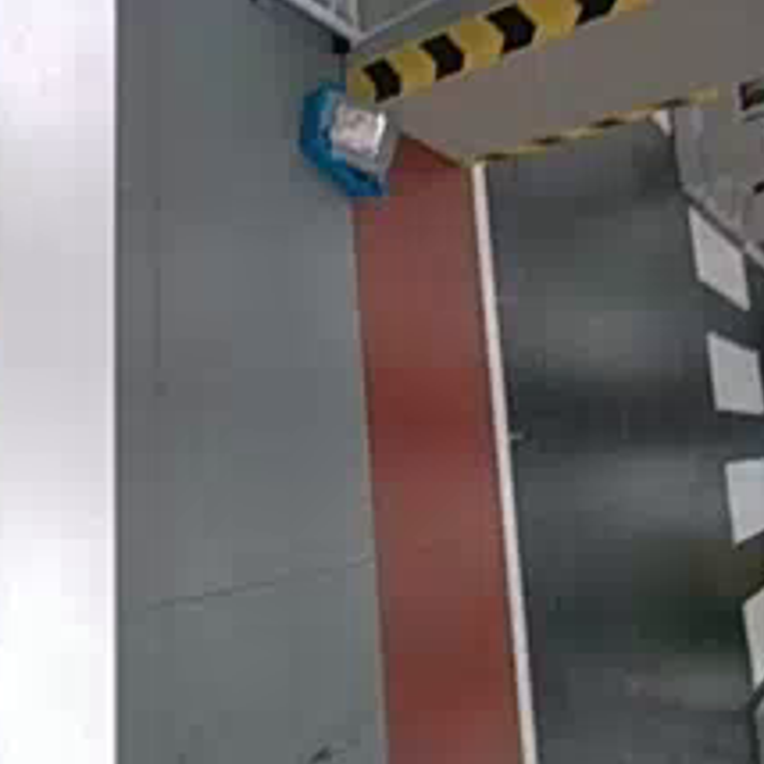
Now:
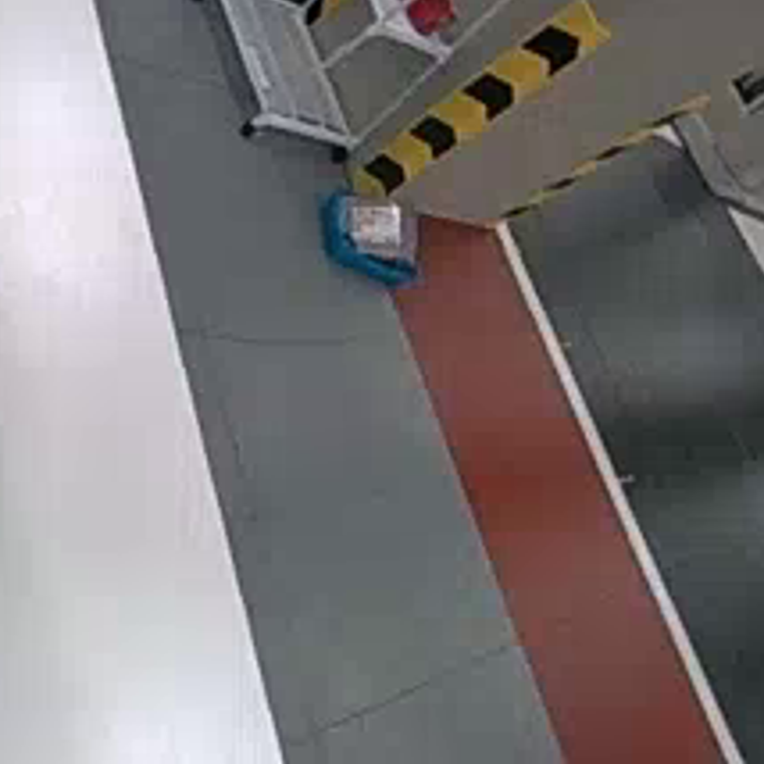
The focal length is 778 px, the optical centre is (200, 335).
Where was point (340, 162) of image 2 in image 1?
[340, 55]
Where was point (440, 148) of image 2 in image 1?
[445, 70]
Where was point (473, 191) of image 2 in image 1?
[461, 126]
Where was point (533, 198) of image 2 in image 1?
[517, 148]
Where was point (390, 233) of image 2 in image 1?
[369, 143]
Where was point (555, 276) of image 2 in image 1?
[512, 230]
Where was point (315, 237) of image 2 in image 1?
[293, 126]
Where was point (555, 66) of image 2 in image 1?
[585, 16]
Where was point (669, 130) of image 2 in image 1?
[665, 116]
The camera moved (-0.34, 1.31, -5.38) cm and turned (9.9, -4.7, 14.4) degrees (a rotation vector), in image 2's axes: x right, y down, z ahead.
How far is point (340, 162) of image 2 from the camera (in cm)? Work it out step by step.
Match in image 1: (340, 55)
Lens distortion: small
With the camera's turn undone = (340, 55) rotated by (-9.9, 4.7, -14.4) degrees = (342, 163)
Shift in x = 342 - 340 = 2 px, too small to triangulate
Depth by eye ≈ 242.9 cm
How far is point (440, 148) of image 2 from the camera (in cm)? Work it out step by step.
Match in image 1: (445, 70)
Lens distortion: small
With the camera's turn undone = (445, 70) rotated by (-9.9, 4.7, -14.4) degrees = (446, 149)
Shift in x = 446 - 440 = 6 px, too small to triangulate
Depth by eye ≈ 223.4 cm
